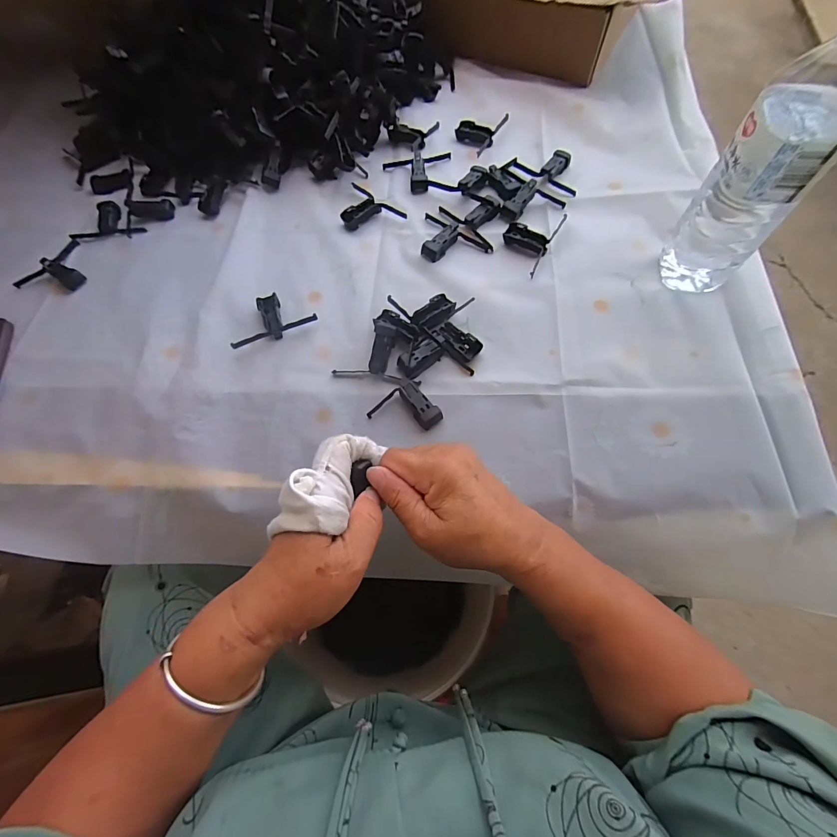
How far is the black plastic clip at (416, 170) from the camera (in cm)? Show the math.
Edge pixels: (384, 171), (449, 152)
True size ≈ 8.1 cm
Size in pixels = √((449 − 384)² + (171 − 152)²) = 68 px
Focal length ≈ 400 px
Distance from the camera = focal length × true size / size in pixels = 400 × 8.1 / 68 = 47.6 cm
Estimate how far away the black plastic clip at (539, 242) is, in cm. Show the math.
Edge pixels: (567, 213), (529, 277)
True size ≈ 7.9 cm
Size in pixels = √((567 − 529)² + (277 − 213)²) = 74 px
Distance from the camera = focal length × true size / size in pixels = 400 × 7.9 / 74 = 42.7 cm
